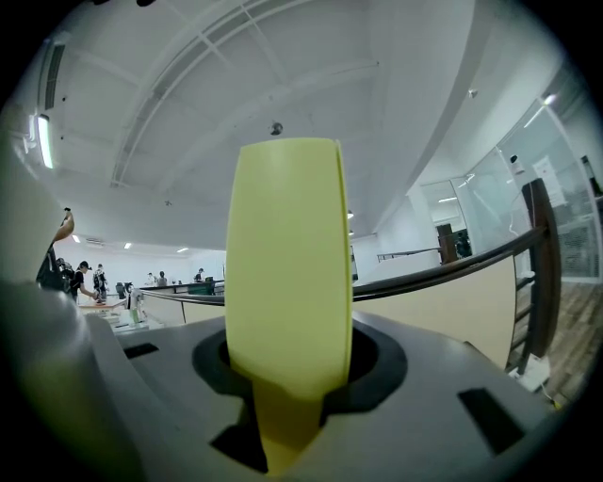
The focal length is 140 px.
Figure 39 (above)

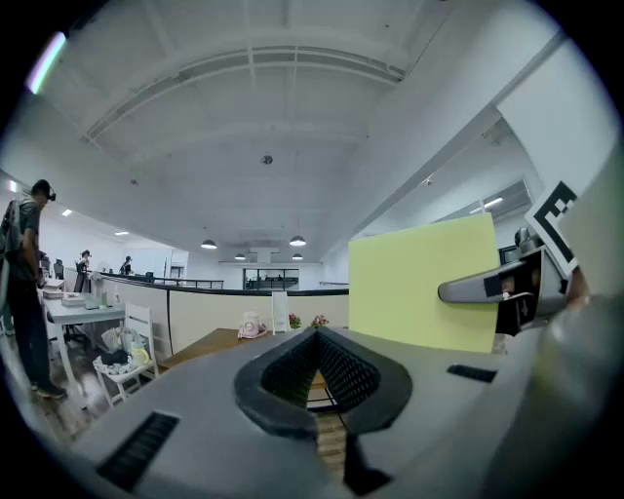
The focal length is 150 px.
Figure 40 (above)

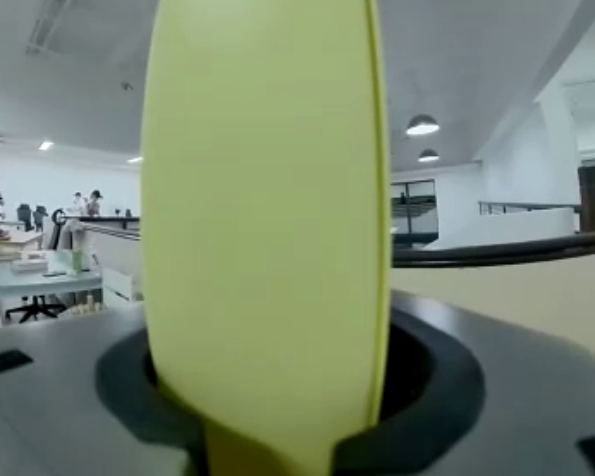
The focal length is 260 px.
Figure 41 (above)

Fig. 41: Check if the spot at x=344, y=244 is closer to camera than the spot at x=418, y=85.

Yes

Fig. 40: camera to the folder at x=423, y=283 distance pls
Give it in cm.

17cm

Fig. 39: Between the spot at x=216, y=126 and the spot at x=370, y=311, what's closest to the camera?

The spot at x=370, y=311

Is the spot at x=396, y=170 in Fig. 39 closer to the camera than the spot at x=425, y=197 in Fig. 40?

Yes

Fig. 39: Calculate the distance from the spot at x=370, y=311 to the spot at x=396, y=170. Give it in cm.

259cm

